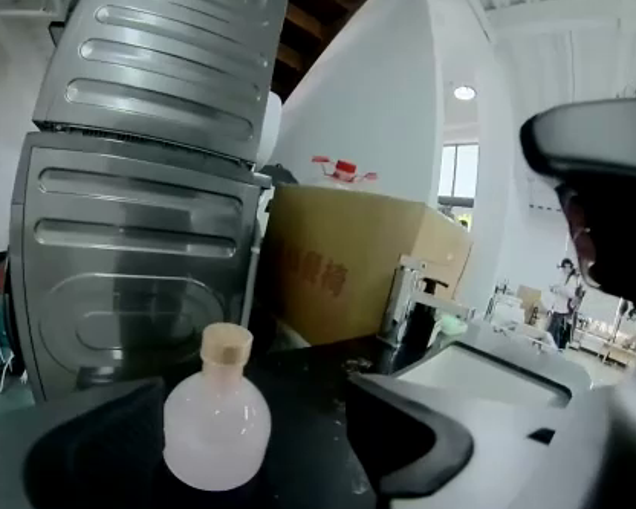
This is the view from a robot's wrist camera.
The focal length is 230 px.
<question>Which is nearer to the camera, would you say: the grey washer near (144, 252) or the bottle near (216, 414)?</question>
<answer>the bottle</answer>
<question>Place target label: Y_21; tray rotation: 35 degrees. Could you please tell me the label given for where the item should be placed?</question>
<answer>The place target label is Y_21.</answer>
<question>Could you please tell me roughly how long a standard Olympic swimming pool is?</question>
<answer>A standard Olympic swimming pool is 50 metres long.</answer>
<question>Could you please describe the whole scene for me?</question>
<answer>A gripper is positioned around a rounded, pale bottle with a tan cap on a dark surface. Behind it are stacked grey metal panels that look like the backs of appliances, a large cardboard box and a sink with a tap. Further back is a bright room with white walls, a window and a person standing among some equipment.</answer>
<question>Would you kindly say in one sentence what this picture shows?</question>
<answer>It shows a gripper's view of a pale round bottle on a dark counter, with grey metal panels, a cardboard box and a sink nearby in a white-walled room.</answer>
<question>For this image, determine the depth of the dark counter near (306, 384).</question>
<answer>25.0cm</answer>
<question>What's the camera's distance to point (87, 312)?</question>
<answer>29.6cm</answer>
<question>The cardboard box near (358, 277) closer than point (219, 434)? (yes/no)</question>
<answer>no</answer>
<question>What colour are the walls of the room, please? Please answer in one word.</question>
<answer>White</answer>
